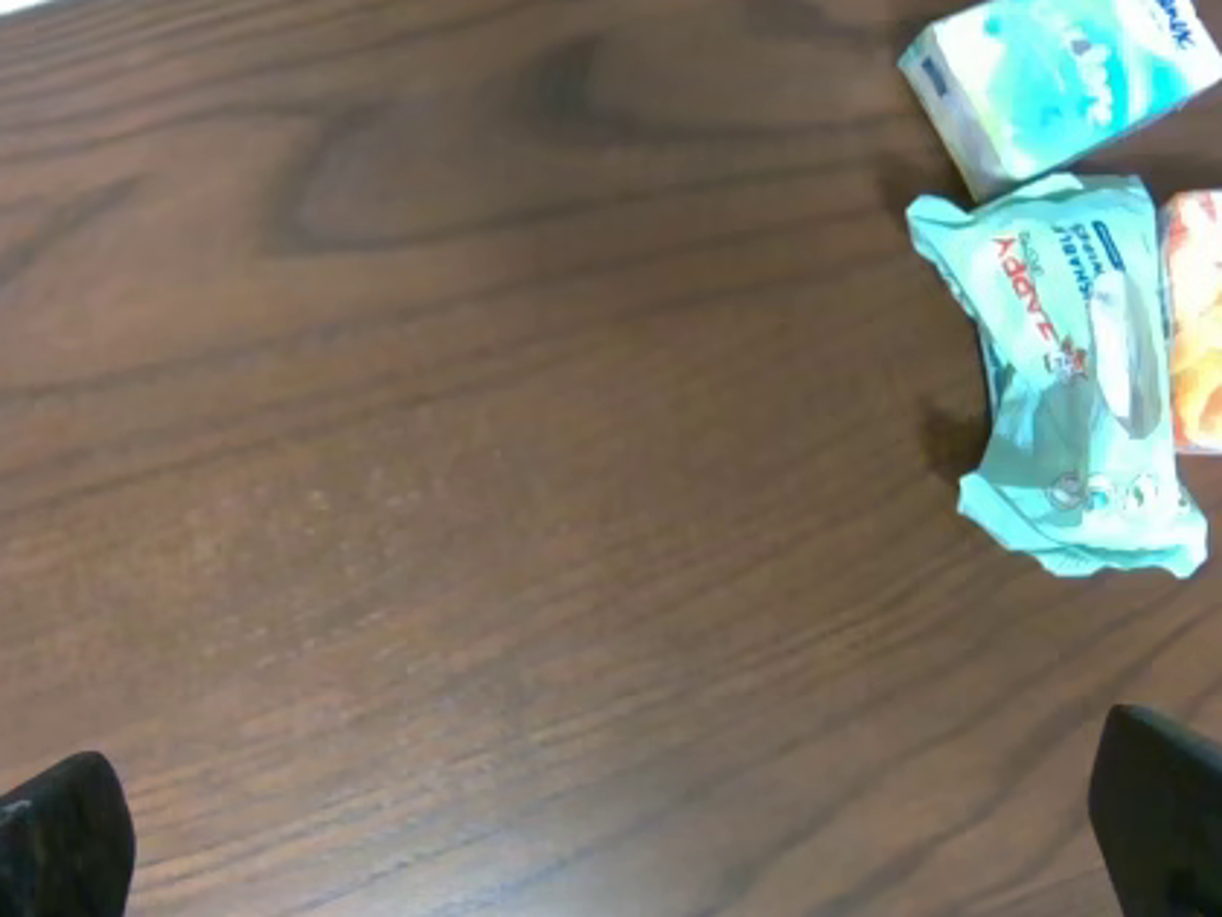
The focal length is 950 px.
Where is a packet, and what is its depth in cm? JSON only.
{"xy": [1043, 257], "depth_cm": 25.7}
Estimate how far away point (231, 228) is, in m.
0.291
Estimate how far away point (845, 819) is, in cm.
27.4
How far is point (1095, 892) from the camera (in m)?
0.272
